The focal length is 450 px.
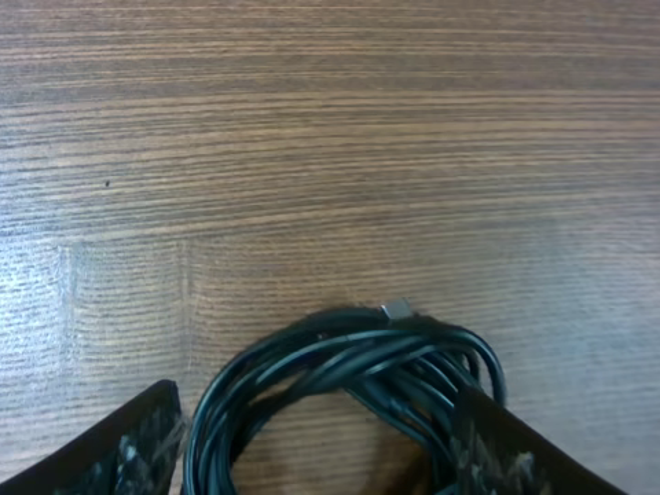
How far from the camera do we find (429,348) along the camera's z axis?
129 mm

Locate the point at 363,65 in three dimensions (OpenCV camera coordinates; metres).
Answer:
(0.012, -0.067, 0.164)

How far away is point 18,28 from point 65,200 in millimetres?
61

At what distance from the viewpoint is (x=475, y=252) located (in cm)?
16.3

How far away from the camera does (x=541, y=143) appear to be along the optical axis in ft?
0.566

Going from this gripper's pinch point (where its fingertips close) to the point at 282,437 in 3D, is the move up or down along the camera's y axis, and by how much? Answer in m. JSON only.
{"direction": "down", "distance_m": 0.028}

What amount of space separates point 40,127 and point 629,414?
231 millimetres

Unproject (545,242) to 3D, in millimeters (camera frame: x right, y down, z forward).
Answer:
(81, -2, 168)

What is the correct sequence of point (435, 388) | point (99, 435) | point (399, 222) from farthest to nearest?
point (399, 222) → point (435, 388) → point (99, 435)

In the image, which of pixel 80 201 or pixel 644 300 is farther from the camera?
pixel 644 300

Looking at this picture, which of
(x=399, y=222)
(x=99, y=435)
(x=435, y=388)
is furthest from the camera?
(x=399, y=222)

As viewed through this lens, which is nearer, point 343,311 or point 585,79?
point 343,311

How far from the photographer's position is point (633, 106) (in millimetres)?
181

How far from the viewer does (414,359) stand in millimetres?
130

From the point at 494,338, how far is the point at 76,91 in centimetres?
16.8

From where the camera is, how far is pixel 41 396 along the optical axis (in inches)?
5.31

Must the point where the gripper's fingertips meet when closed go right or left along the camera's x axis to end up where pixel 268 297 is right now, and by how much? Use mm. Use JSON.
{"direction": "left", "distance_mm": 18}

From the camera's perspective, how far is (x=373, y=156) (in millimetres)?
161

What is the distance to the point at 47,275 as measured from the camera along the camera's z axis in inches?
5.48

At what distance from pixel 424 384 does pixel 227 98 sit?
115 millimetres

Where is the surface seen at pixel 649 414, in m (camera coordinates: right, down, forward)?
(0.119, 0.062, 0.167)

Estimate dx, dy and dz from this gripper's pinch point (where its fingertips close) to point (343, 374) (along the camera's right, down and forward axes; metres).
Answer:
(0.006, 0.001, 0.029)

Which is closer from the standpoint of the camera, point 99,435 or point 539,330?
point 99,435

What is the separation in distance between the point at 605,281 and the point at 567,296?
1.8 centimetres

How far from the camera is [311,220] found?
155 mm

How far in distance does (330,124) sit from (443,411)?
0.337 feet

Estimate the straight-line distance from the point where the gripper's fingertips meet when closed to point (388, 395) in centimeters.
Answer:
4.6
